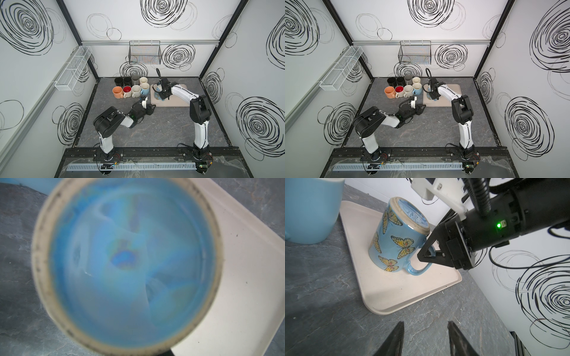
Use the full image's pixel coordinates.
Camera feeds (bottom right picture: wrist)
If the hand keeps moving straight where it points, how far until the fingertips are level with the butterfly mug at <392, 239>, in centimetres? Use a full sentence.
Along where the gripper points, the separation between its tips and the butterfly mug at <392, 239> is 10.5 cm.

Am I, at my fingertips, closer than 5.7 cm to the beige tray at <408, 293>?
Nope.

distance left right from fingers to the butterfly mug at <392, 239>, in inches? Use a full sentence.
The TCP must translate sideways to align with the butterfly mug at <392, 239>, by 2.1 in left.

